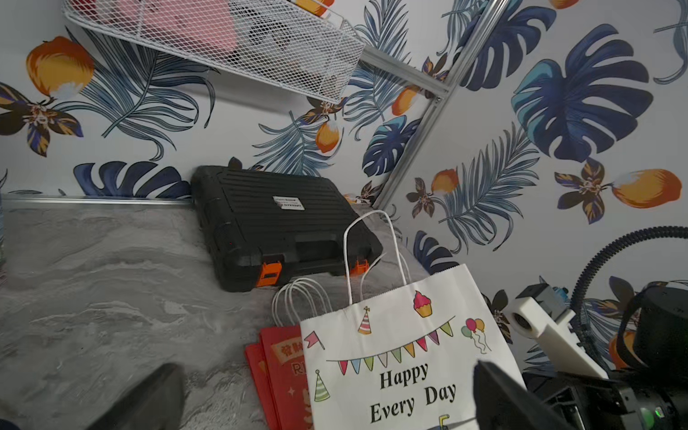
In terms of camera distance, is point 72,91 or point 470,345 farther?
point 72,91

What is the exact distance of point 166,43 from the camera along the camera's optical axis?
0.337 metres

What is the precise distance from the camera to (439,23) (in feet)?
2.455

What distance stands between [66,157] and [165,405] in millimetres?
586

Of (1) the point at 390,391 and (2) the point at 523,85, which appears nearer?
(1) the point at 390,391

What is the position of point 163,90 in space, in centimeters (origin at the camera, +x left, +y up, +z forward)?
(30.6, 19.7, 49.6)

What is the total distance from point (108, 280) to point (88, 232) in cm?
9.9

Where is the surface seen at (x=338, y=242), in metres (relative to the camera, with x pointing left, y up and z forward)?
(0.014, -0.053, 0.639)

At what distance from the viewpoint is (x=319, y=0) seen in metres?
0.546

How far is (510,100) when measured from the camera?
77.7 cm

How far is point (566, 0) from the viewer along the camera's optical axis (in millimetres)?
692

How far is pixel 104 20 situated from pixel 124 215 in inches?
12.64

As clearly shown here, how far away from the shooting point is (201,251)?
0.542m

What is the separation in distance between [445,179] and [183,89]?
2.317ft

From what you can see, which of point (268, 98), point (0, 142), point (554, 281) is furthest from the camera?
point (554, 281)

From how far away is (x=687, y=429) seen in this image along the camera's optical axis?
0.281 meters

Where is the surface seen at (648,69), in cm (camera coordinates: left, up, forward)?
(-57.5, 25.8, 59.7)

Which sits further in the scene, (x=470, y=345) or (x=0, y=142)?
(x=0, y=142)

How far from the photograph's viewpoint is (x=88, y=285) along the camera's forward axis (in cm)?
40.6

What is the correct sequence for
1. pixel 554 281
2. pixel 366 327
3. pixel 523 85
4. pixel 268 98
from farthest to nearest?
pixel 523 85 → pixel 554 281 → pixel 268 98 → pixel 366 327

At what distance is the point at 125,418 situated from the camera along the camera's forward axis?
70 mm

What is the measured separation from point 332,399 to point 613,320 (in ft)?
2.104

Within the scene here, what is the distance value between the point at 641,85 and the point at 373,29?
0.528 m
